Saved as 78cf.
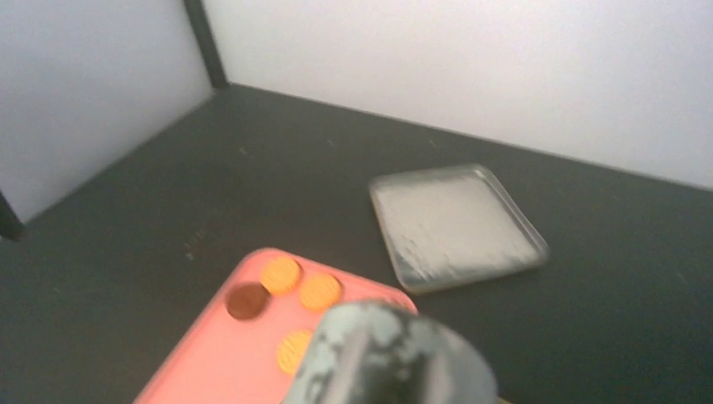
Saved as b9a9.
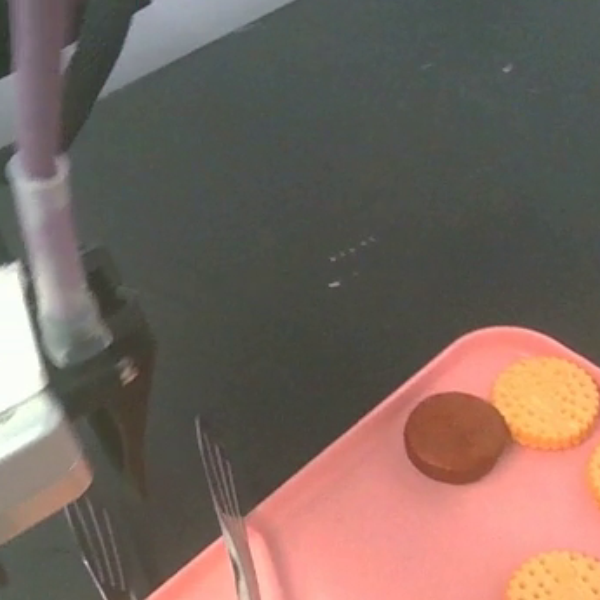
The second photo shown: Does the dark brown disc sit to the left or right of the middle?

right

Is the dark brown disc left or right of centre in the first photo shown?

left

